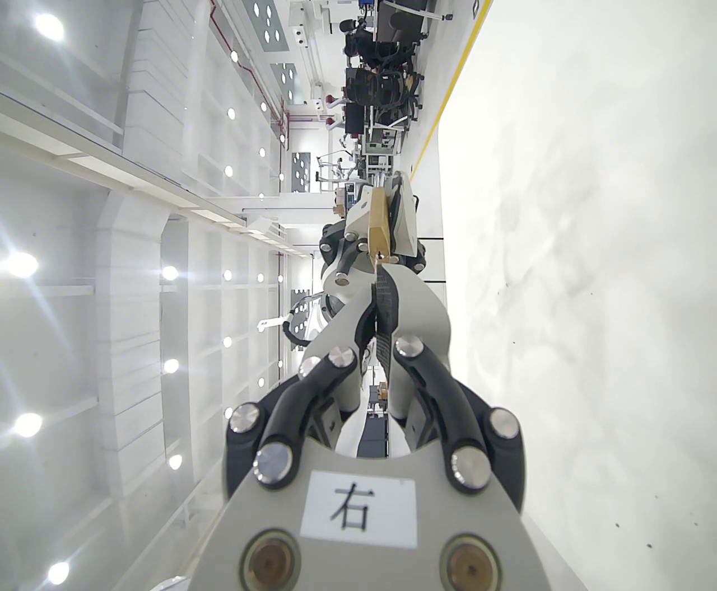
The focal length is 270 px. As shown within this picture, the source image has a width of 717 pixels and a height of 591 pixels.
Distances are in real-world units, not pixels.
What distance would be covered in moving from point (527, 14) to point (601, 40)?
11.6 centimetres

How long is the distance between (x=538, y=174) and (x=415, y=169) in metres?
4.147

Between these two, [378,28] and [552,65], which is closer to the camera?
[552,65]

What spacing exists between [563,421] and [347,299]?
216mm

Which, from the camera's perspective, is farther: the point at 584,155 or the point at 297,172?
the point at 297,172

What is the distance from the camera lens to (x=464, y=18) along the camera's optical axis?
207.6cm

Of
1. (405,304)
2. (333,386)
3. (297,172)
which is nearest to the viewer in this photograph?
(333,386)

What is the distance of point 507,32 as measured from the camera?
0.267 meters

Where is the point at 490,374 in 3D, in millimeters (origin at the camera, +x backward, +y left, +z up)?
(-359, -176, -125)

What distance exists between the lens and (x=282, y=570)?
0.044 m

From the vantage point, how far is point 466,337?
43.3cm

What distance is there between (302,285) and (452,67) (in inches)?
204.56

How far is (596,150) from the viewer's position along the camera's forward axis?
0.575 feet

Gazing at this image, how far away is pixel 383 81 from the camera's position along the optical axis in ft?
12.765

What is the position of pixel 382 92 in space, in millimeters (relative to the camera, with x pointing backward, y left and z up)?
(-3949, -321, 2858)

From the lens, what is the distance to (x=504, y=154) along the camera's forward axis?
0.293m

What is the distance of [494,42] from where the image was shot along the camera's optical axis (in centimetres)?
29.5
